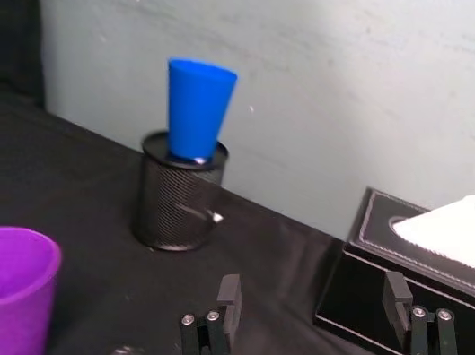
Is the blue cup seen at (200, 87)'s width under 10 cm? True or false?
true
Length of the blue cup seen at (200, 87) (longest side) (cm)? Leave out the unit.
9.4
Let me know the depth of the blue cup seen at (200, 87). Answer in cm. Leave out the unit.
29.5
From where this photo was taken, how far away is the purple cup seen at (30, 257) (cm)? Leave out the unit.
21.8
